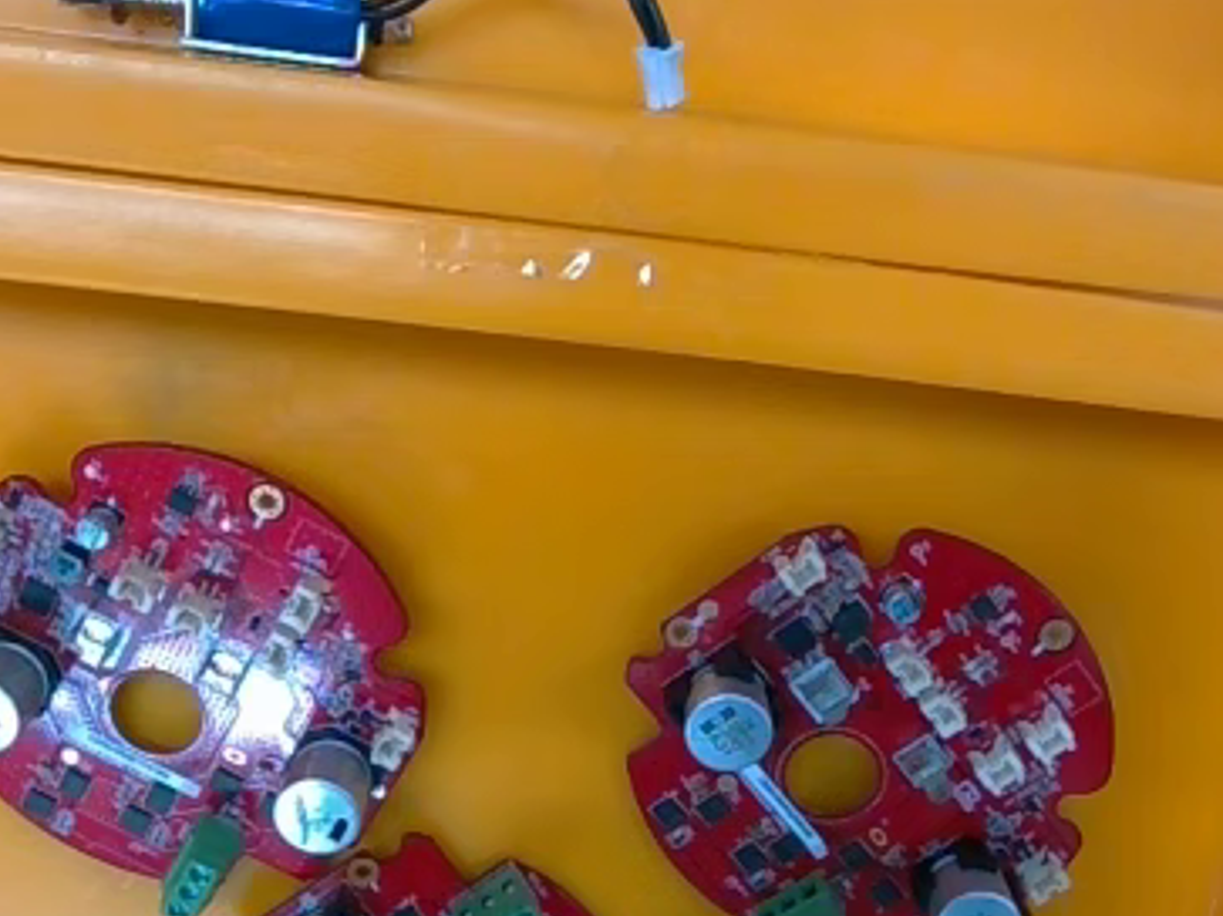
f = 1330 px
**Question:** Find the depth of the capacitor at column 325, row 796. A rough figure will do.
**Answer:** 0.23 meters.

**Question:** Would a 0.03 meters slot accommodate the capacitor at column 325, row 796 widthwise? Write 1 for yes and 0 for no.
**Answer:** 1

